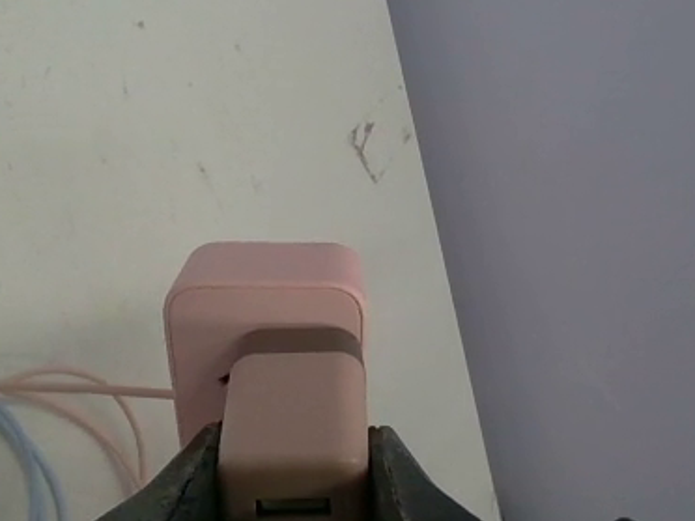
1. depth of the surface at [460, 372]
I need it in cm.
approx. 62.6 cm
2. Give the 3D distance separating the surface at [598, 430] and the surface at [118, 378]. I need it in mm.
approx. 460 mm
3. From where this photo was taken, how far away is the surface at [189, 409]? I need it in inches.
approx. 6.2 in
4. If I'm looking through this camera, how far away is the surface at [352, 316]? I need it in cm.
approx. 15.1 cm
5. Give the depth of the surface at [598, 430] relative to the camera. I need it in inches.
approx. 25.2 in
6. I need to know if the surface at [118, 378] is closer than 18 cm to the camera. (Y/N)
N
